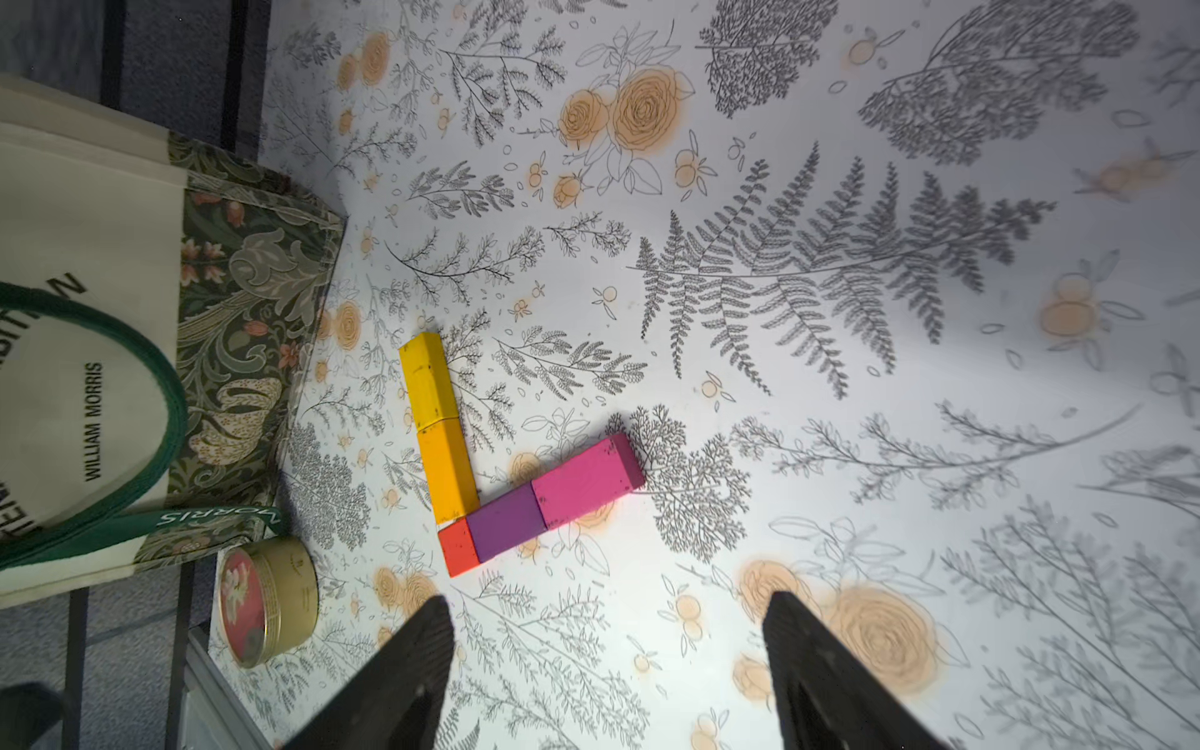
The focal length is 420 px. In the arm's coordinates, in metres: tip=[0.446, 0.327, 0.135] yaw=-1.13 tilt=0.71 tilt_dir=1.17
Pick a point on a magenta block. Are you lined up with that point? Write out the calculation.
Magenta block: at (602, 475)
Where the gripper would land if lowered straight down: (733, 504)
Error right in the picture ~ -0.062 m
Error up in the picture ~ 0.009 m
Picture right, in the arm's axes = (cos(yaw), sin(yaw)) = (cos(-1.13), sin(-1.13)) = (0.427, -0.904)
Picture up, in the arm's axes = (-sin(yaw), cos(yaw)) = (0.904, 0.427)
Move = error right * picture right + error up * picture up = -0.062 * (0.427, -0.904) + 0.009 * (0.904, 0.427) = (-0.018, 0.060) m
Goal = tip + move = (0.446, 0.327) + (-0.018, 0.060) = (0.428, 0.387) m
Length of the move = sqrt((-0.018)**2 + 0.060**2) = 0.063 m
Lined up (within 0.02 m)? 0.063 >= 0.02, so no
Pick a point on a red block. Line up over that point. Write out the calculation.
Red block: at (456, 540)
Where the gripper would land if lowered straight down: (733, 504)
Error right in the picture ~ -0.172 m
Error up in the picture ~ -0.039 m
Picture right, in the arm's axes = (cos(yaw), sin(yaw)) = (cos(-1.13), sin(-1.13)) = (0.427, -0.904)
Picture up, in the arm's axes = (-sin(yaw), cos(yaw)) = (0.904, 0.427)
Move = error right * picture right + error up * picture up = -0.172 * (0.427, -0.904) + (-0.039) * (0.904, 0.427) = (-0.109, 0.139) m
Goal = tip + move = (0.446, 0.327) + (-0.109, 0.139) = (0.337, 0.466) m
Length of the move = sqrt((-0.109)**2 + 0.139**2) = 0.177 m
Lined up before moving (within 0.02 m)? 0.177 >= 0.02, so no
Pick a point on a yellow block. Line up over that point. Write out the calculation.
Yellow block: at (444, 446)
Where the gripper would land if lowered straight down: (733, 504)
Error right in the picture ~ -0.182 m
Error up in the picture ~ 0.016 m
Picture right, in the arm's axes = (cos(yaw), sin(yaw)) = (cos(-1.13), sin(-1.13)) = (0.427, -0.904)
Picture up, in the arm's axes = (-sin(yaw), cos(yaw)) = (0.904, 0.427)
Move = error right * picture right + error up * picture up = -0.182 * (0.427, -0.904) + 0.016 * (0.904, 0.427) = (-0.063, 0.171) m
Goal = tip + move = (0.446, 0.327) + (-0.063, 0.171) = (0.383, 0.498) m
Length of the move = sqrt((-0.063)**2 + 0.171**2) = 0.182 m
Lined up before moving (within 0.02 m)? 0.182 >= 0.02, so no
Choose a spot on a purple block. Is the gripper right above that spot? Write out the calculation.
Purple block: at (506, 522)
Where the gripper would land if lowered straight down: (733, 504)
Error right in the picture ~ -0.129 m
Error up in the picture ~ -0.022 m
Picture right, in the arm's axes = (cos(yaw), sin(yaw)) = (cos(-1.13), sin(-1.13)) = (0.427, -0.904)
Picture up, in the arm's axes = (-sin(yaw), cos(yaw)) = (0.904, 0.427)
Move = error right * picture right + error up * picture up = -0.129 * (0.427, -0.904) + (-0.022) * (0.904, 0.427) = (-0.075, 0.107) m
Goal = tip + move = (0.446, 0.327) + (-0.075, 0.107) = (0.371, 0.434) m
Length of the move = sqrt((-0.075)**2 + 0.107**2) = 0.131 m
Lined up (within 0.02 m)? 0.131 >= 0.02, so no
